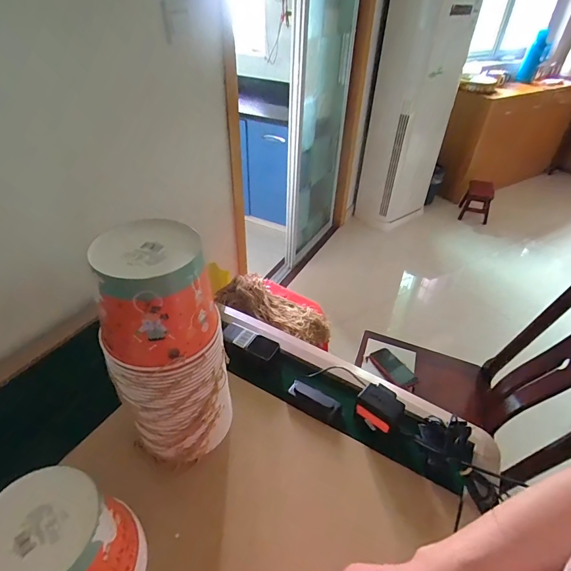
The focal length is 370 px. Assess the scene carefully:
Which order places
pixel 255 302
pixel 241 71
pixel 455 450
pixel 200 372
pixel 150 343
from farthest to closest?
pixel 241 71 → pixel 255 302 → pixel 455 450 → pixel 200 372 → pixel 150 343

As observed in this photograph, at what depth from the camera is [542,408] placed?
34.19 inches

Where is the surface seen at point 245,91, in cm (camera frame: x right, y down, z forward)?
(-27.2, -130.8, 246.2)

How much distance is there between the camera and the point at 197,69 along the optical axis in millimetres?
1128

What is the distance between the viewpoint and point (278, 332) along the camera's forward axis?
2.813 ft

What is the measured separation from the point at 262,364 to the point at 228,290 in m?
0.436

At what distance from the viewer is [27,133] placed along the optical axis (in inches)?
44.32

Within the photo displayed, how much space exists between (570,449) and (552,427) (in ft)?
0.344

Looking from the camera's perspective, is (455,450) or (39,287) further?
(39,287)

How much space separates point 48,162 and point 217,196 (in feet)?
1.813

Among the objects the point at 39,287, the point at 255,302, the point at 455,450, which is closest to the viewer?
the point at 455,450

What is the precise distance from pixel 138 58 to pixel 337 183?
158.7 cm

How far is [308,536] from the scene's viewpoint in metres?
0.591

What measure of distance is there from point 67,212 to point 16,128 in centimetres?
27.4

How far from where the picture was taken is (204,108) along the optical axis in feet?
3.971

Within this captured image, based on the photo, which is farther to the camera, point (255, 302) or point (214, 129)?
point (214, 129)

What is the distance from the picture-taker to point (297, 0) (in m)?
1.695

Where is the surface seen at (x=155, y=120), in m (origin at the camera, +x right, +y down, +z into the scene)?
(-0.429, -0.544, 1.208)

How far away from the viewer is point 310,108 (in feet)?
5.851

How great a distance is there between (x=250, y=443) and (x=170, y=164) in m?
1.004

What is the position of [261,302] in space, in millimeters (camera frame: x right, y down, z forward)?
(-72, 52, 1090)

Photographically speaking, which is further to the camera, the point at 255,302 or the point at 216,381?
the point at 255,302

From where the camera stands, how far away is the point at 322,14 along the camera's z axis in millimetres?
1759
